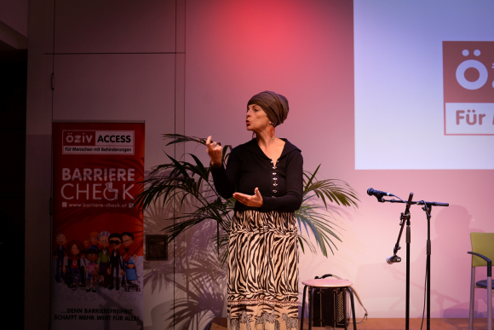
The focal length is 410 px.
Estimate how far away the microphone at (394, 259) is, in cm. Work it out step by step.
Edge pixels: (386, 261), (400, 257)
Actual size across the view ≈ 10.2 cm
Apparent size = √((400 - 386)² + (261 - 257)²) = 15 px
Depth = focal length · actual size / apparent size = 410 · 10.2 / 15 = 278.8 cm
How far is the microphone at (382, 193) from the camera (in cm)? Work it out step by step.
Edge pixels: (367, 189), (393, 196)
Actual size across the view ≈ 18.6 cm
Apparent size = √((393 - 367)² + (196 - 189)²) = 27 px
Depth = focal length · actual size / apparent size = 410 · 18.6 / 27 = 282.4 cm
